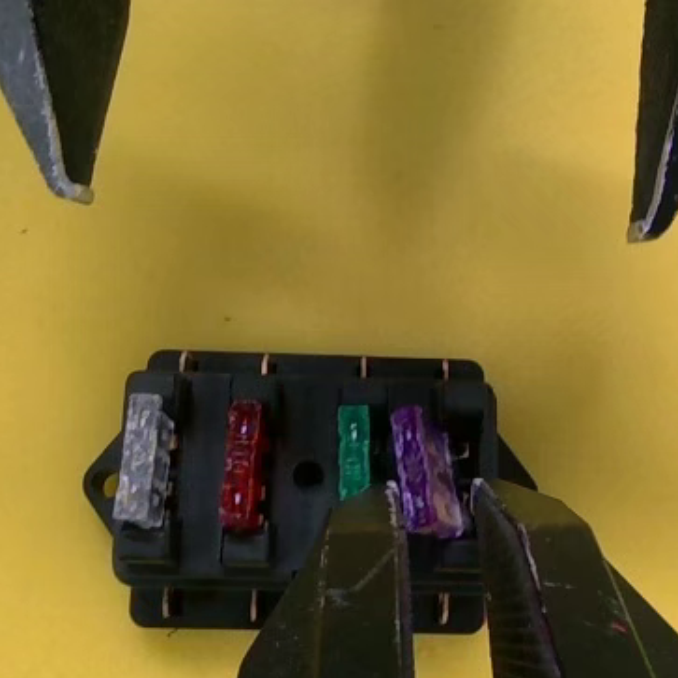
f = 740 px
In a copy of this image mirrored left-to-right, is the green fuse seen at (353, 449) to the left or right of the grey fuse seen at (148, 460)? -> left
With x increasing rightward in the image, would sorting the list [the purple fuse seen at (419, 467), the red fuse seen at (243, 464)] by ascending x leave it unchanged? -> no
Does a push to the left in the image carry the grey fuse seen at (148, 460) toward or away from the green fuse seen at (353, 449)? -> away from
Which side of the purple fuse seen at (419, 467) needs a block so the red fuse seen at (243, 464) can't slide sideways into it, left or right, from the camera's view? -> left
